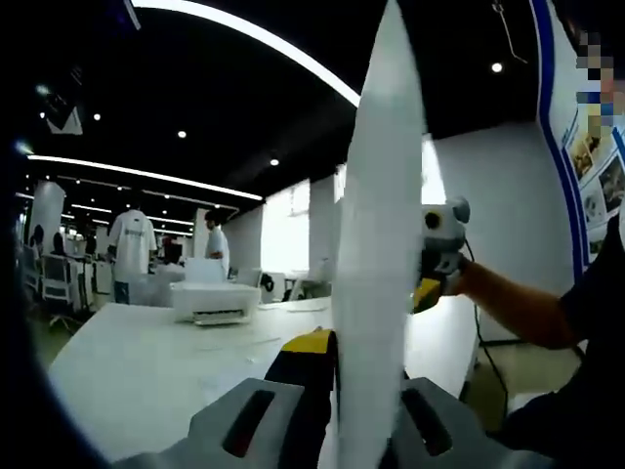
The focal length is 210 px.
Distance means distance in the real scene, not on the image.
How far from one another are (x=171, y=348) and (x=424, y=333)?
804mm

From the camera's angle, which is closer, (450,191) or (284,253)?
(450,191)

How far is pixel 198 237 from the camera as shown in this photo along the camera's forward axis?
478.0 centimetres

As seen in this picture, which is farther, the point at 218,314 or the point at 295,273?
the point at 295,273

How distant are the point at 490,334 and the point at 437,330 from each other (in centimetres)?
177.7

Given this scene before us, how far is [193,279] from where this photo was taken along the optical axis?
89.7 centimetres

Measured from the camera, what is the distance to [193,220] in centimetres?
502.7

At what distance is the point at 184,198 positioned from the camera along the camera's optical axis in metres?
4.220

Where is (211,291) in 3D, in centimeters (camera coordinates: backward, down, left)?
(-73.5, 23.5, 49.5)

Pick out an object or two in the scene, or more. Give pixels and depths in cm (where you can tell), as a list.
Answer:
- white printer (215, 297): 75.6 cm
- table (138, 371)

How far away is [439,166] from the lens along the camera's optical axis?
214.8cm

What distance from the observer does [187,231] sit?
525.3cm

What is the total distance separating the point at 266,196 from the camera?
4.871 metres

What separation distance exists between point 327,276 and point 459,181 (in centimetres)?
200.3

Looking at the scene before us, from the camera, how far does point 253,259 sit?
16.591 ft

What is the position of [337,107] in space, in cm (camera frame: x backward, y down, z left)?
(-225.3, -161.2, -9.4)

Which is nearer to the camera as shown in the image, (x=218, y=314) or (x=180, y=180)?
(x=218, y=314)

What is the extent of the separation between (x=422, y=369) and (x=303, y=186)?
3.960 m
